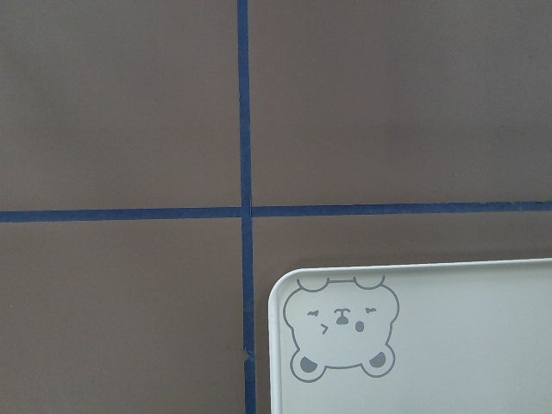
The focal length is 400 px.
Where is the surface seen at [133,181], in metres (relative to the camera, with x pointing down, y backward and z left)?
(-0.026, -0.370, 0.132)

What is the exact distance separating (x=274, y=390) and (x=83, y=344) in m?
0.181

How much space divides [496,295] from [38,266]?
438 mm

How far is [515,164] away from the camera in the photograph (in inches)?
15.91

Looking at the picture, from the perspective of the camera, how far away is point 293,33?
38.4 cm

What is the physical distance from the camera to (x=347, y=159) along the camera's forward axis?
389mm

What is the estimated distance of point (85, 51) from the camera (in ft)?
1.204

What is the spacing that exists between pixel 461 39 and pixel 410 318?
28.2 cm

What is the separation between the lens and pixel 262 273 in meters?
0.381

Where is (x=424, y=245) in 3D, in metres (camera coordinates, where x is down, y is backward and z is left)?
(0.036, -0.395, -0.146)

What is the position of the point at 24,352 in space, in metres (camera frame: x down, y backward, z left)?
(0.129, -0.361, 0.228)

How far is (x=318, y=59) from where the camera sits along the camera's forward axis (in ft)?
1.268

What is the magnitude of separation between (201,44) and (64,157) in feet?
0.537

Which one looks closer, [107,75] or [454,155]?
[107,75]

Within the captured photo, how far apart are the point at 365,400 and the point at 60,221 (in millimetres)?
332

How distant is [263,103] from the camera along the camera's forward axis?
382 mm

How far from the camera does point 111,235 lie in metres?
0.369

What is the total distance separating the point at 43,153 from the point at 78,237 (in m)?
0.083

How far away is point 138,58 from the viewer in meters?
0.371

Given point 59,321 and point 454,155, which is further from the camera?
point 454,155
